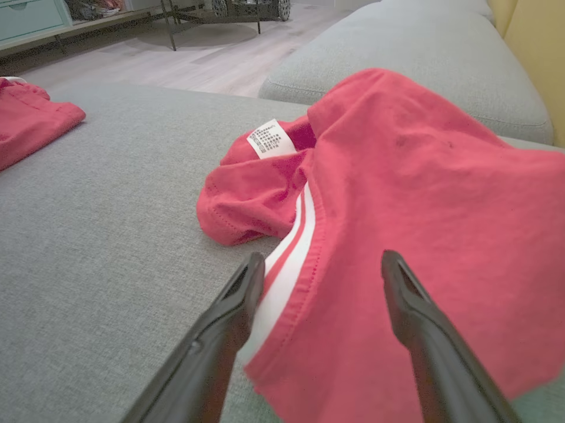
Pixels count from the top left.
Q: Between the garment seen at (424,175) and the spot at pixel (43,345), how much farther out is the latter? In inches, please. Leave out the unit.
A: 1.7
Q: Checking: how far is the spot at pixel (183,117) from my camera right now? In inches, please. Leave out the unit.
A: 13.9
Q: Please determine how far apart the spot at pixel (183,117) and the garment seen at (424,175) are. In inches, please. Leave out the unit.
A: 12.0
